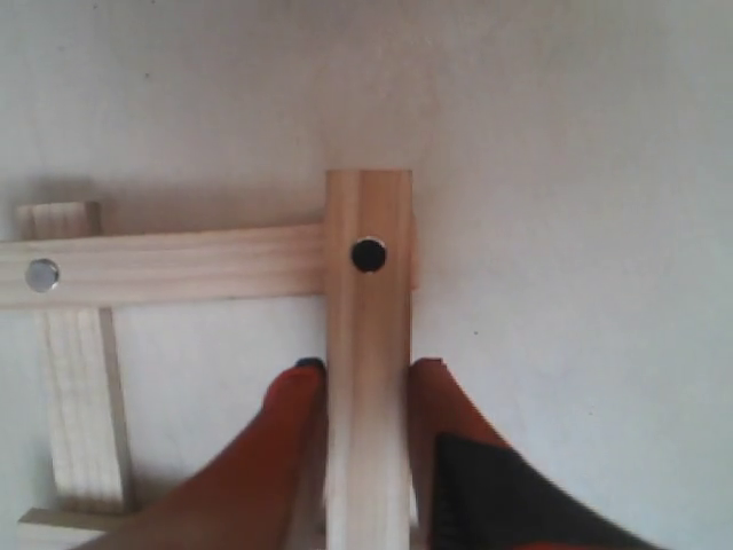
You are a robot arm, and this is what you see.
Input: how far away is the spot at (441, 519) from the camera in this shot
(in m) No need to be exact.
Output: 0.06 meters.
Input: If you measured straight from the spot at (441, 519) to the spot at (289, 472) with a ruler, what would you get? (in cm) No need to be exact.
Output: 2 centimeters.
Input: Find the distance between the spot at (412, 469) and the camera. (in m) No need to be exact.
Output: 0.08 meters.
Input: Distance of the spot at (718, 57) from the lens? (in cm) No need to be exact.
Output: 13 centimeters.
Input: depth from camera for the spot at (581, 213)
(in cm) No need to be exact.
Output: 13 centimeters.
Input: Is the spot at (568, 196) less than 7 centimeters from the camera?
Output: No.
